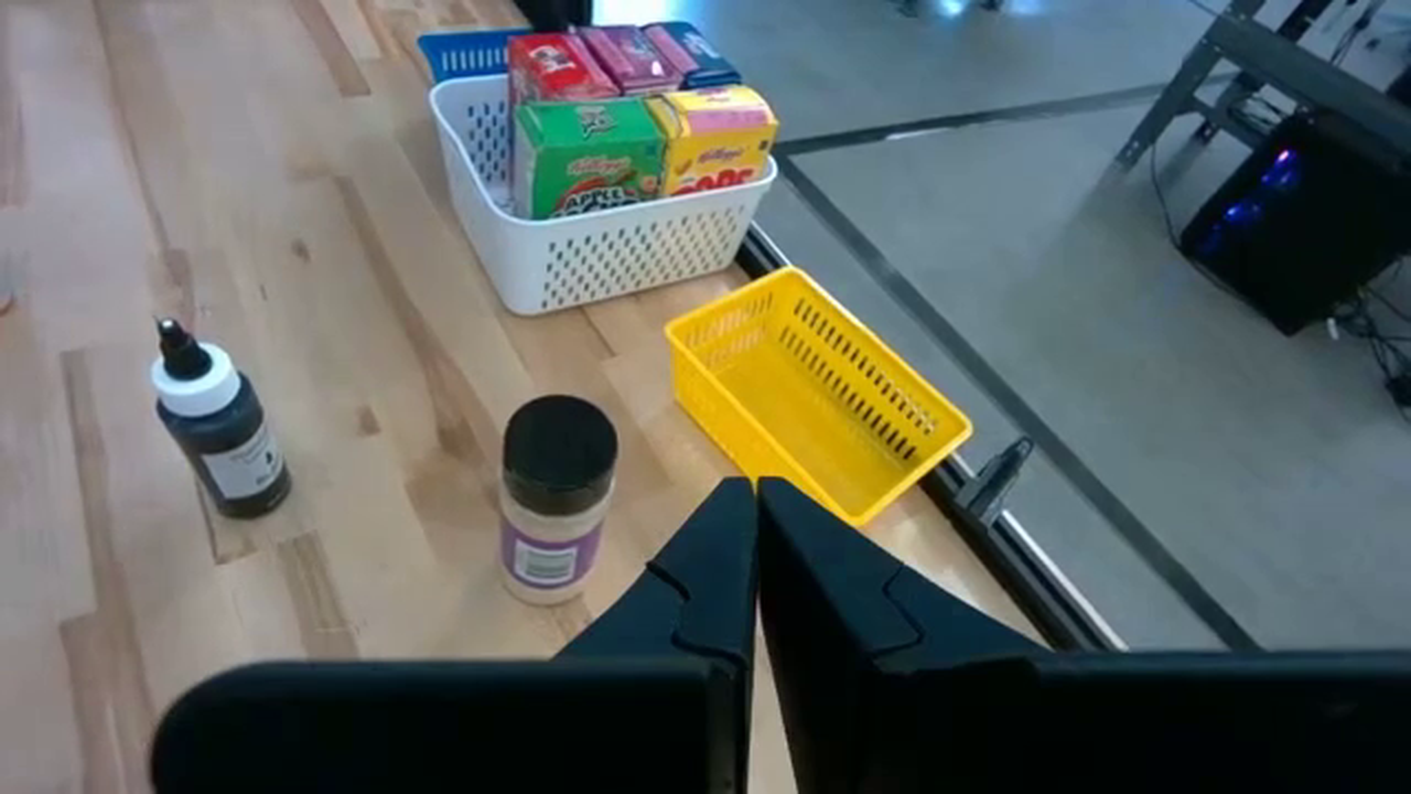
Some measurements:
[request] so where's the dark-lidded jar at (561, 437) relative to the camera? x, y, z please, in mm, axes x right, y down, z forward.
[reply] -54, 16, 281
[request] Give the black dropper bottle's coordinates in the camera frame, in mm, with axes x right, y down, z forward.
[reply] -192, 2, 279
